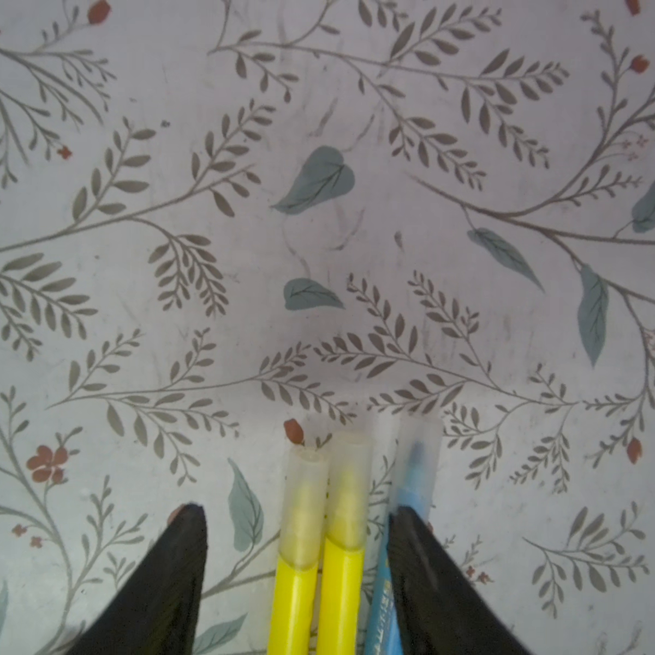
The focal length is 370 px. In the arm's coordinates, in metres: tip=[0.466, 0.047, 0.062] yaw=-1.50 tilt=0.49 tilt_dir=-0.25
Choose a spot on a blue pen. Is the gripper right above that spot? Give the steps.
Blue pen: pixel (381, 617)
Spot straight below the gripper: (280, 465)
Offset right in the image: about 0.038 m
Offset up in the image: about -0.056 m
Image right, in the arm's axes = (cos(yaw), sin(yaw)) = (cos(-1.50), sin(-1.50)) = (0.071, -0.997)
Image up, in the arm's axes = (-sin(yaw), cos(yaw)) = (0.997, 0.071)
Move = offset right * image right + offset up * image up = 0.038 * (0.071, -0.997) + (-0.056) * (0.997, 0.071) = (-0.053, -0.042) m
Goal = tip + move = (0.466, 0.047) + (-0.053, -0.042) = (0.413, 0.005) m
Distance to move = sqrt((-0.053)^2 + (-0.042)^2) = 0.068 m
Lined up (within 0.02 m)? 0.068 >= 0.02, so no
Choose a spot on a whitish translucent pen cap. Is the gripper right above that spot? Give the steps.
Whitish translucent pen cap: pixel (304, 498)
Spot straight below the gripper: (280, 465)
Offset right in the image: about 0.007 m
Offset up in the image: about -0.009 m
Image right, in the arm's axes = (cos(yaw), sin(yaw)) = (cos(-1.50), sin(-1.50)) = (0.071, -0.997)
Image up, in the arm's axes = (-sin(yaw), cos(yaw)) = (0.997, 0.071)
Move = offset right * image right + offset up * image up = 0.007 * (0.071, -0.997) + (-0.009) * (0.997, 0.071) = (-0.008, -0.008) m
Goal = tip + move = (0.466, 0.047) + (-0.008, -0.008) = (0.458, 0.039) m
Distance to move = sqrt((-0.008)^2 + (-0.008)^2) = 0.011 m
Lined up (within 0.02 m)? 0.011 < 0.02, so yes
